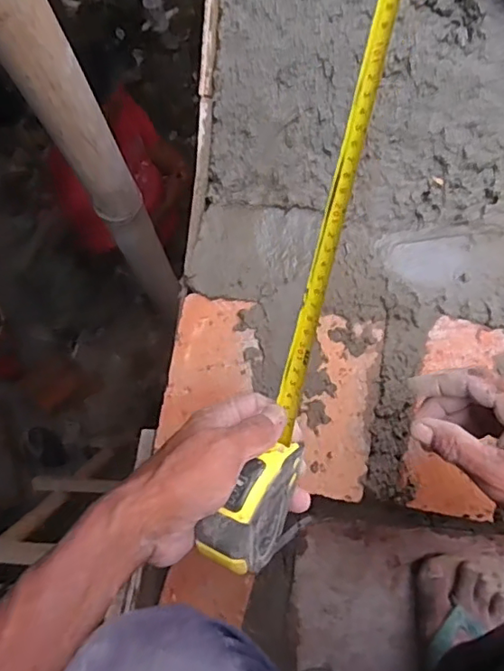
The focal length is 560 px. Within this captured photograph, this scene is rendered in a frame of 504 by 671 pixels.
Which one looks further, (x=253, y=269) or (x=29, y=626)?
(x=253, y=269)

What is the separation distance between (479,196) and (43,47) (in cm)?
42.8

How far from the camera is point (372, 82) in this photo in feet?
1.161

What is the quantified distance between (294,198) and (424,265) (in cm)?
14.9

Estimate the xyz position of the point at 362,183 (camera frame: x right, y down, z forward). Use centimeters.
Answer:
(11.1, -15.2, 56.9)

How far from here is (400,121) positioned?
1.795 feet

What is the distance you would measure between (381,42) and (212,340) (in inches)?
12.54

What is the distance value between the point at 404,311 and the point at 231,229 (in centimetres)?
19.6

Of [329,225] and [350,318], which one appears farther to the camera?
[350,318]

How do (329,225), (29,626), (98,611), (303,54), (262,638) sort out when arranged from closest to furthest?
1. (29,626)
2. (98,611)
3. (329,225)
4. (303,54)
5. (262,638)

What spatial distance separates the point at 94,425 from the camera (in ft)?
8.907

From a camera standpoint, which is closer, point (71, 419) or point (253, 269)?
point (253, 269)

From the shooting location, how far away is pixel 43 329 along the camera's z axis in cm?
272.1

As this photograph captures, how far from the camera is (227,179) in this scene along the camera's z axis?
0.590 m

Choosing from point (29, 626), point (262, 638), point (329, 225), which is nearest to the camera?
point (29, 626)

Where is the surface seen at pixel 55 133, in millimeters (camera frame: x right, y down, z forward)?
(-211, -217, 623)

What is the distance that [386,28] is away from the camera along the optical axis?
34.5 centimetres

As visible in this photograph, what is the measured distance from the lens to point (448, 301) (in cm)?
56.9

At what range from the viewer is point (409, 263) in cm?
57.5

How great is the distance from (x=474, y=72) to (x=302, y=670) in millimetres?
650

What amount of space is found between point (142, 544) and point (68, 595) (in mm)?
51

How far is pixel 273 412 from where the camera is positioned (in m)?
0.409

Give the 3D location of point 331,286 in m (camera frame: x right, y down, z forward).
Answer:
(0.081, -0.049, 0.570)
